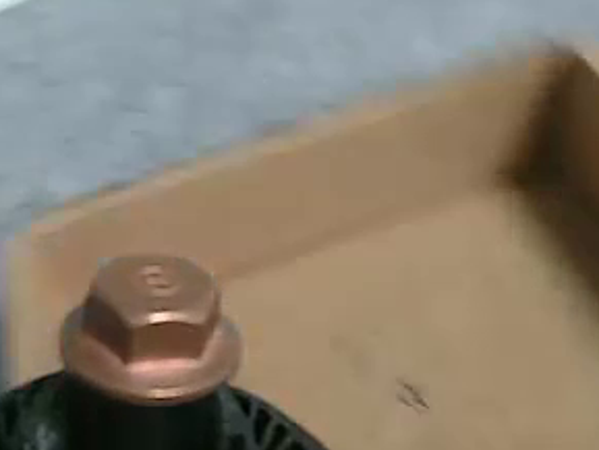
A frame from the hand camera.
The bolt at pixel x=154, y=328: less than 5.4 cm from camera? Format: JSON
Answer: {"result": false}
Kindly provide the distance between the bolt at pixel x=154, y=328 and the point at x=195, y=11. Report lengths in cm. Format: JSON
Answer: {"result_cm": 30.1}
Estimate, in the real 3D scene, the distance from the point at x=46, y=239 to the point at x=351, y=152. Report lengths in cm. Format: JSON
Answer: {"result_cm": 8.5}
